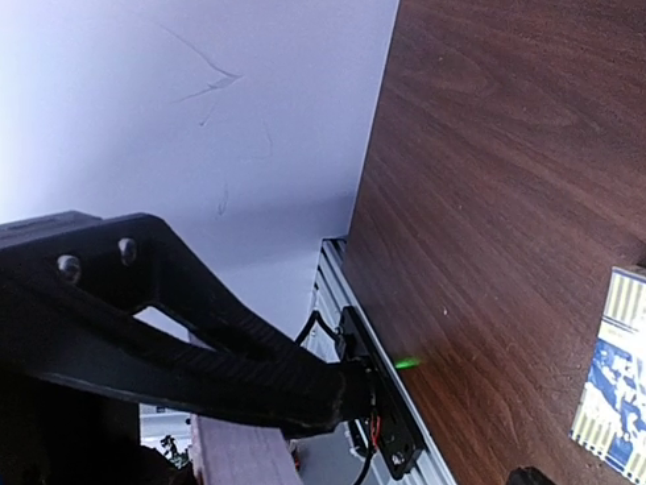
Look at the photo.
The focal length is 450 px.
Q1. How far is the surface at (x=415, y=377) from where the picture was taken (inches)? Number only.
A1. 14.9

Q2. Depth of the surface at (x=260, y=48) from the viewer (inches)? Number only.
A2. 17.4

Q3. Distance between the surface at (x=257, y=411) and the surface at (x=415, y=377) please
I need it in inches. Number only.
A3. 12.9

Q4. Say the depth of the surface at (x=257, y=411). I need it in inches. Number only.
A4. 3.1

